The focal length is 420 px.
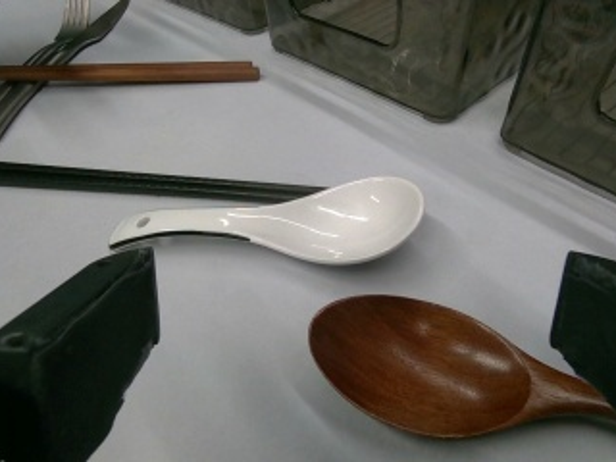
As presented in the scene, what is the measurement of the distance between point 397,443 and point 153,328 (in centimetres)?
7.9

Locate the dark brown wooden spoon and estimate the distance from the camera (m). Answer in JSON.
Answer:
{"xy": [424, 366], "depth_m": 0.125}

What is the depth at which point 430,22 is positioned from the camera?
19.0 cm

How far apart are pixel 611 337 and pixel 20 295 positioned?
0.653 feet

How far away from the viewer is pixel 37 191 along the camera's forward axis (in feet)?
0.714

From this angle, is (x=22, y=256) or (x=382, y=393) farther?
(x=22, y=256)

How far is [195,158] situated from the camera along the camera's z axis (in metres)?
0.221

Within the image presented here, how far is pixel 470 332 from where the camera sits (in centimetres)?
12.8

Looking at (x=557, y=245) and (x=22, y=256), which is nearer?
(x=557, y=245)

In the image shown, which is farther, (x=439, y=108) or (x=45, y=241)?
(x=439, y=108)

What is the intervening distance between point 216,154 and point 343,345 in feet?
0.437

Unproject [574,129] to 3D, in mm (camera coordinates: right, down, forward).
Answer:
(109, -41, 170)

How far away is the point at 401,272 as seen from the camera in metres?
0.159

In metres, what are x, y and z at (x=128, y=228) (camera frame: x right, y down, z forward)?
(-0.077, -0.001, 0.179)

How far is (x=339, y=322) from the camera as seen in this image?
13.0cm

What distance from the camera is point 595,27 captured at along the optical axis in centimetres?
14.5

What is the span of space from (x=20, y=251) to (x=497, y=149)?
227 millimetres

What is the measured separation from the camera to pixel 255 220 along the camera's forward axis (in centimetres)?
17.0
